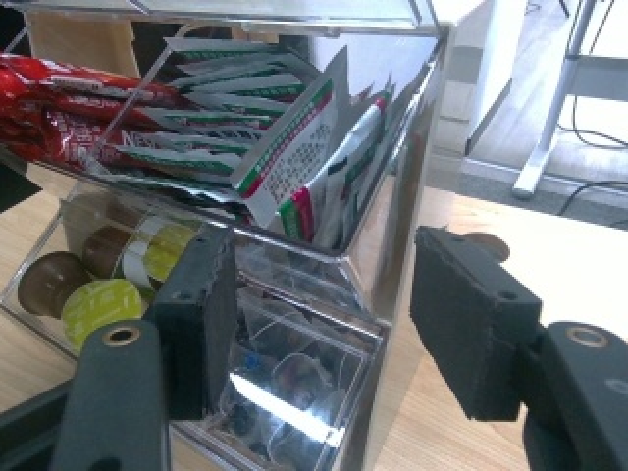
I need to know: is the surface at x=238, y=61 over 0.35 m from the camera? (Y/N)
N

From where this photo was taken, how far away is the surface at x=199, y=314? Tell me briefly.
0.07 m from the camera.

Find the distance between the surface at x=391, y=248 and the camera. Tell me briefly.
I'd say 0.18 m.

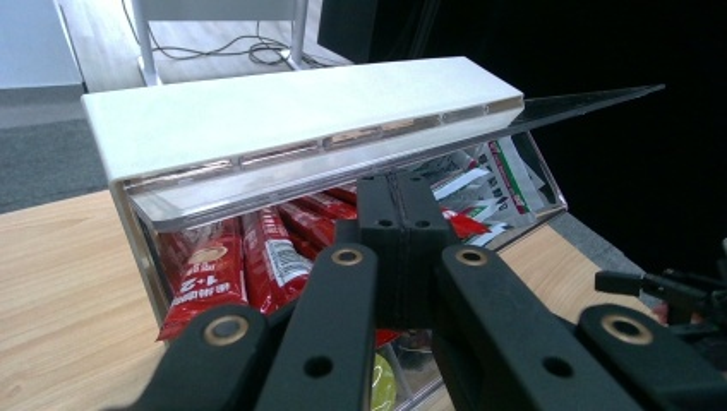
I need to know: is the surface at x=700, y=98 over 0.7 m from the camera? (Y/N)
Y

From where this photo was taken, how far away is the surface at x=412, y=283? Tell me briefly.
0.09 m from the camera.

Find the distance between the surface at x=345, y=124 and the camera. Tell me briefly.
I'd say 0.20 m.

